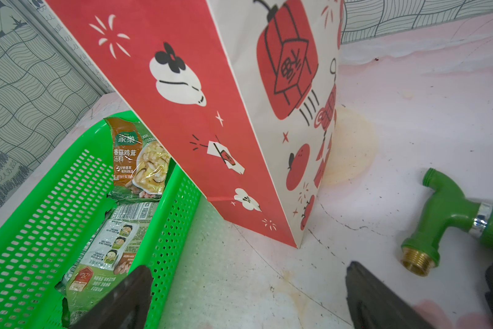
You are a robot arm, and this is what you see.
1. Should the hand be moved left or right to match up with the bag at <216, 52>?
left
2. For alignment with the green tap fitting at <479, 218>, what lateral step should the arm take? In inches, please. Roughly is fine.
8 inches right
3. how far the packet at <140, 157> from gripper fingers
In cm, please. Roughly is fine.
35 centimeters
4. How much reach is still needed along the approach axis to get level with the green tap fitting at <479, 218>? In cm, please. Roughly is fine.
8 centimeters
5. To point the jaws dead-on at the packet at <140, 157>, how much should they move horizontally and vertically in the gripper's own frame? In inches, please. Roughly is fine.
8 inches left and 3 inches down
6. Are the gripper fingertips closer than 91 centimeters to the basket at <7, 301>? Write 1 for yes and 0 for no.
1
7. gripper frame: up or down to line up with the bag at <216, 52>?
up
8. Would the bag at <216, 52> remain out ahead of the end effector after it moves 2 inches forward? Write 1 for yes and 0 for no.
0
